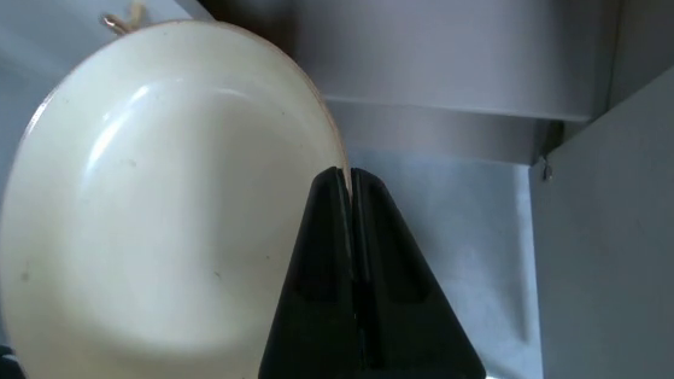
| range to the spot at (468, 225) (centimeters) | 89.1 |
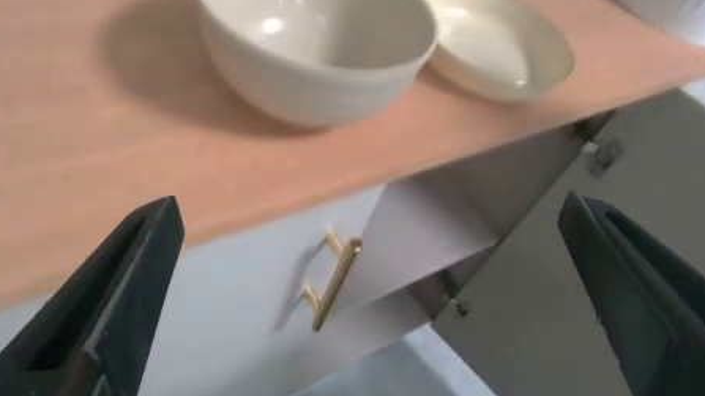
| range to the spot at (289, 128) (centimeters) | 31.7 |
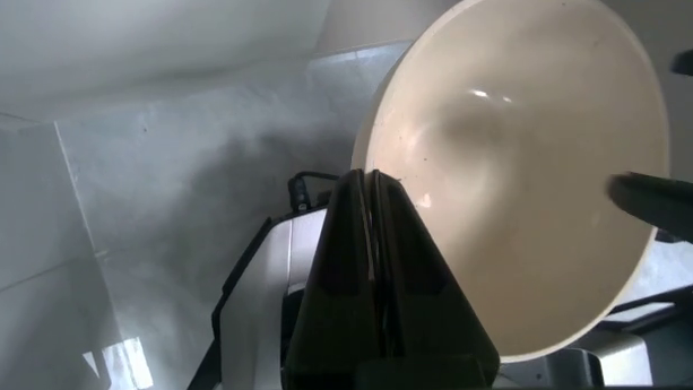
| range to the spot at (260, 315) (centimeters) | 47.7 |
